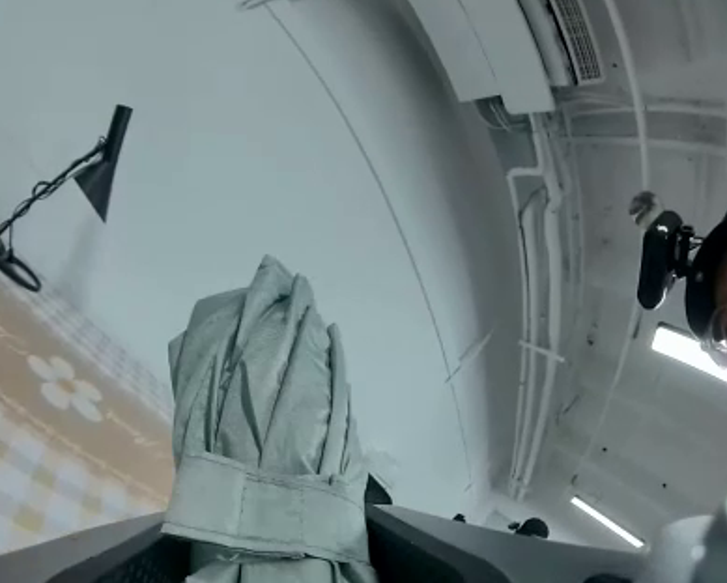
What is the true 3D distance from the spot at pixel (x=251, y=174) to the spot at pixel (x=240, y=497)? Approximately 3.9 ft
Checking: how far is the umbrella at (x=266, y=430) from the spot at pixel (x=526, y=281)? Approximately 7.1 ft
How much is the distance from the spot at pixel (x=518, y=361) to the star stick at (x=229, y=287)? Not in the image
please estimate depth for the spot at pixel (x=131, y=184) Approximately 2.5 ft
